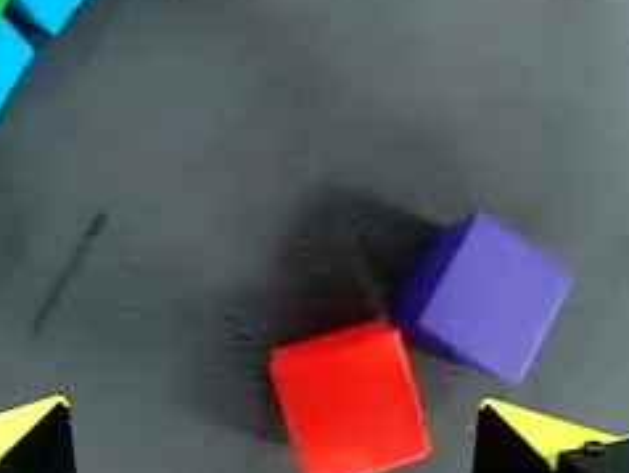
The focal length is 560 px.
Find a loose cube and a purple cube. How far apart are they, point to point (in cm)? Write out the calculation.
Loose cube: pixel (350, 405), depth ~ 11.5 cm
Purple cube: pixel (482, 297), depth ~ 11.8 cm
Gap in the image plane ~ 3.8 cm
Depth gap = 11.8 - 11.5 = 0.3 cm
Distance = sqrt(gap in the image plane**2 + depth gap**2) = sqrt(3.8**2 + 0.3**2) = 3.8 cm
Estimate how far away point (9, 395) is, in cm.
14.4
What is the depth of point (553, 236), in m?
0.150
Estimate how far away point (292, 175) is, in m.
0.153
